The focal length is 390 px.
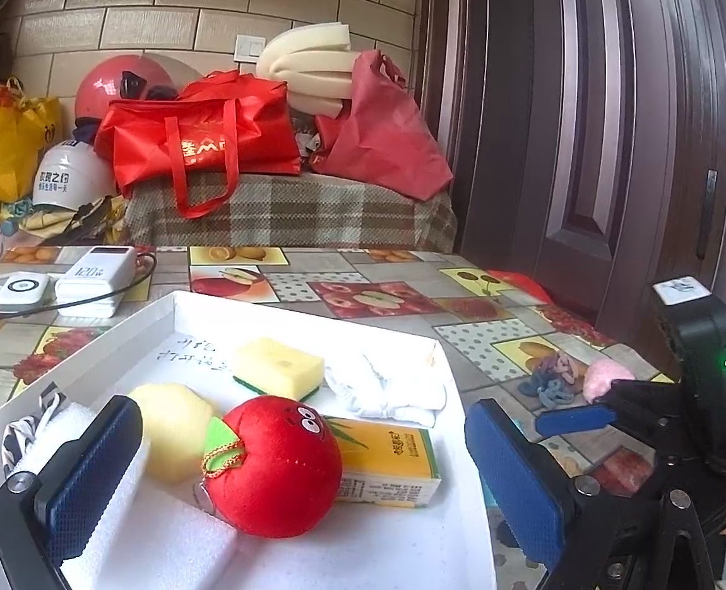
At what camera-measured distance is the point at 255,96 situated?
685mm

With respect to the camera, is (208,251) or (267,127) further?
(267,127)

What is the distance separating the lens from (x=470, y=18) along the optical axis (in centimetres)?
82.4

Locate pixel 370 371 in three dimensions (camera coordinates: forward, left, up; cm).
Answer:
(27.0, -0.6, -5.4)

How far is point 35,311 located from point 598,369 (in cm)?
58.6

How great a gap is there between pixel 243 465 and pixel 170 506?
0.137ft

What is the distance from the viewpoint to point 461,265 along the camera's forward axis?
2.463 feet

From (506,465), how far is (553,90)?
1.06m

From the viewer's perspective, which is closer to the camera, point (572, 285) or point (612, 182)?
point (612, 182)

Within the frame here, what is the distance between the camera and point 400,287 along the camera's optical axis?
0.59 metres

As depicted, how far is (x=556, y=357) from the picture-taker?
0.36 metres

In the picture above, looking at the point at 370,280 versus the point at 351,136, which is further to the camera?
the point at 351,136

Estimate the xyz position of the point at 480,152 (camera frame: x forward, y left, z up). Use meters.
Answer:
(0.888, -0.300, 0.347)

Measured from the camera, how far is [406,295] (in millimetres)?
558

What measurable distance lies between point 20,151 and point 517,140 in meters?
1.21

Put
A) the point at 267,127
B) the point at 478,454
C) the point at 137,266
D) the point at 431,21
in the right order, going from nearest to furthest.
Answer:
the point at 478,454
the point at 137,266
the point at 267,127
the point at 431,21

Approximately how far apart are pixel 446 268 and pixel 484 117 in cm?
43.8

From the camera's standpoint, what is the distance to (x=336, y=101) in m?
0.84

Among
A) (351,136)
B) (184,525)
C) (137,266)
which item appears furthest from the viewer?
(351,136)

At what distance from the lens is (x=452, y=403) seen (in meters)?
0.24

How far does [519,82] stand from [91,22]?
1179mm

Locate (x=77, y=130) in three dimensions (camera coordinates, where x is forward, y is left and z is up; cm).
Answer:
(63.5, 61.9, 37.6)

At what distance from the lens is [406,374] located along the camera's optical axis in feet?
0.95
